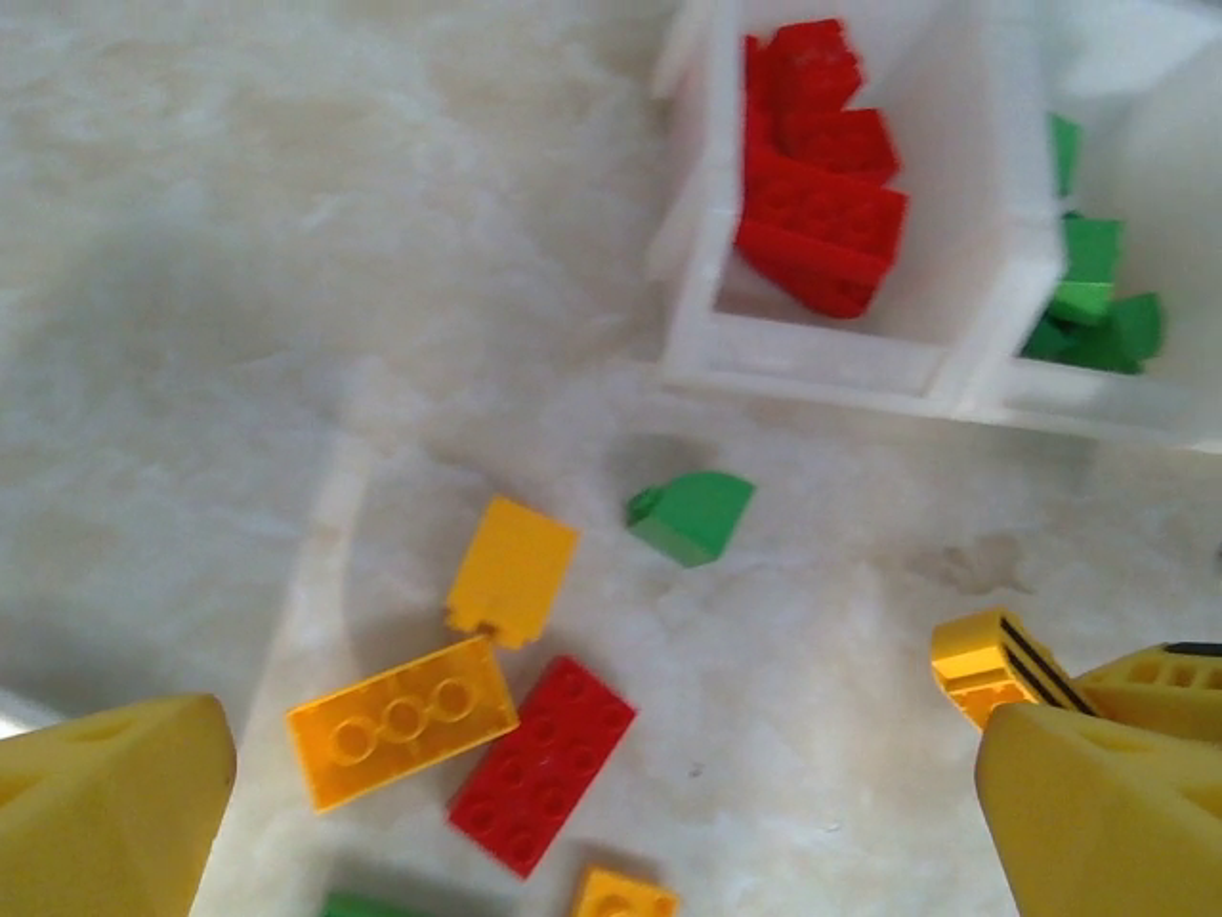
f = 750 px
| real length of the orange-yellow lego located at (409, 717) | 6.4 cm |
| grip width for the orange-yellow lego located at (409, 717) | 3.2 cm |
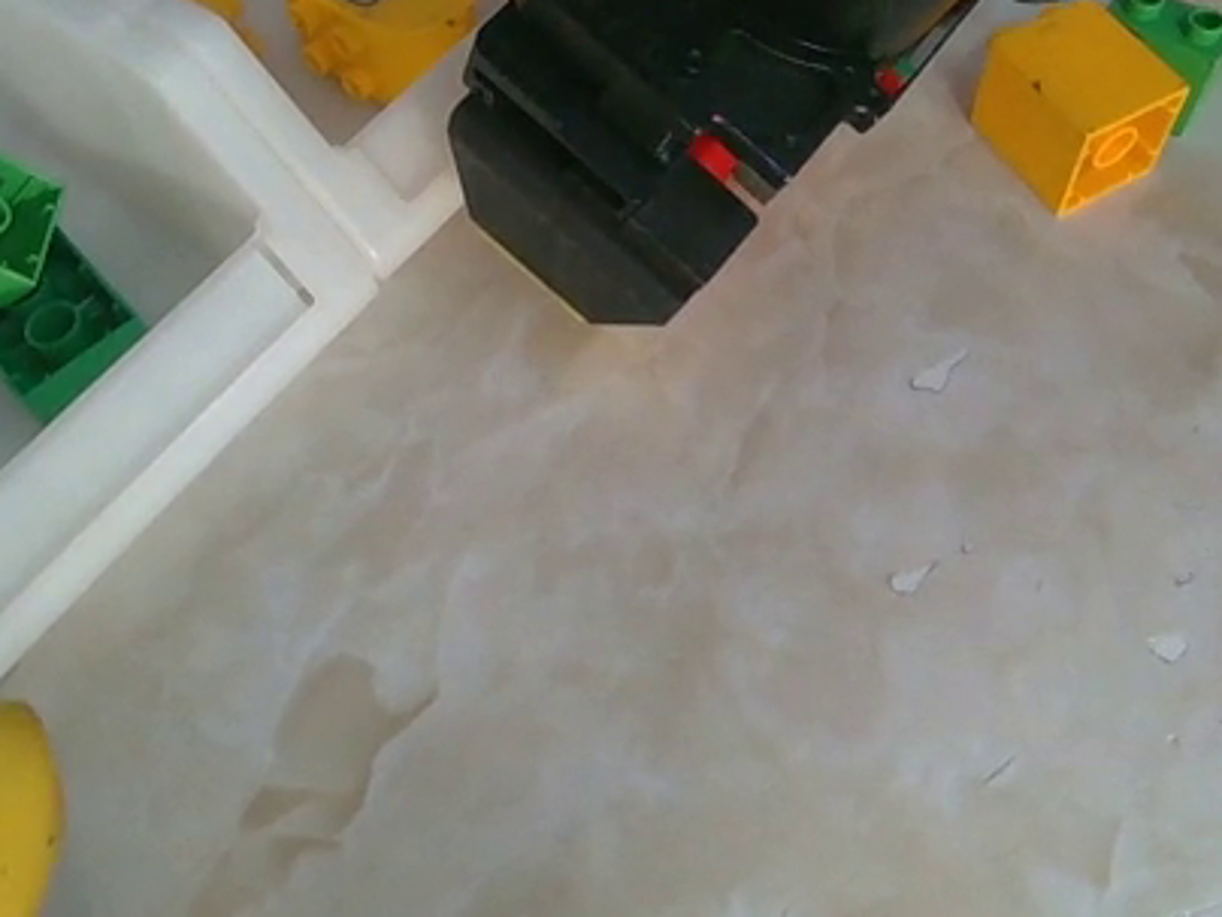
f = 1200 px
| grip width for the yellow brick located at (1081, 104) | 5.3 cm |
